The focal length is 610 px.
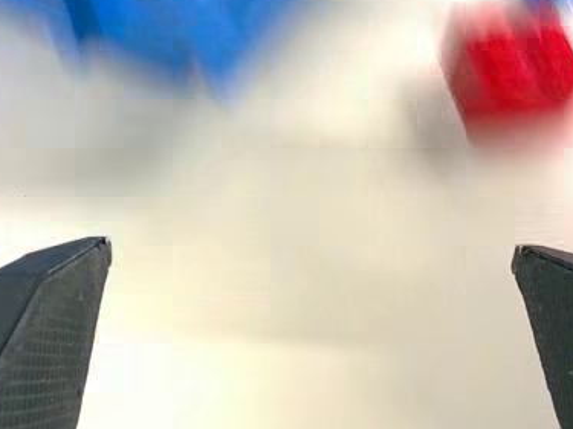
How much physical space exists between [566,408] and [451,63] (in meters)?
0.129

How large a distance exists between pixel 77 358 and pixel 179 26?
9.6 centimetres

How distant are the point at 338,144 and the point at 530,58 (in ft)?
0.199

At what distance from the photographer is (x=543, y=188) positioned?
17.2cm

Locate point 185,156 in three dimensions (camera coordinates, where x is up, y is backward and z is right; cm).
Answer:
(1.7, -17.7, -3.0)

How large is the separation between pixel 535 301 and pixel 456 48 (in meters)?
0.115

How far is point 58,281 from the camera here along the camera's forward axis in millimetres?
76

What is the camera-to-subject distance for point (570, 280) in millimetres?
86

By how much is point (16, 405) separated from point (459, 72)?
0.529 feet

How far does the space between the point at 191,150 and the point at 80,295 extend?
98 millimetres

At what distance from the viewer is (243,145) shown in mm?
180

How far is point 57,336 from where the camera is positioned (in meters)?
0.075

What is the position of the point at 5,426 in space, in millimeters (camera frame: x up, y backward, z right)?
(-22, -62, -29)

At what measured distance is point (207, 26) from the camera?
0.153 metres

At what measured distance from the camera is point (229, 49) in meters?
0.163

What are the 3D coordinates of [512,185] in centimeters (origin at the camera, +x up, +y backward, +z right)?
(0.8, -17.3, 6.4)

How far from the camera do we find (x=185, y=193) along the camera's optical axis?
170 millimetres

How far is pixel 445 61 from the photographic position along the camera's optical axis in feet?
0.645
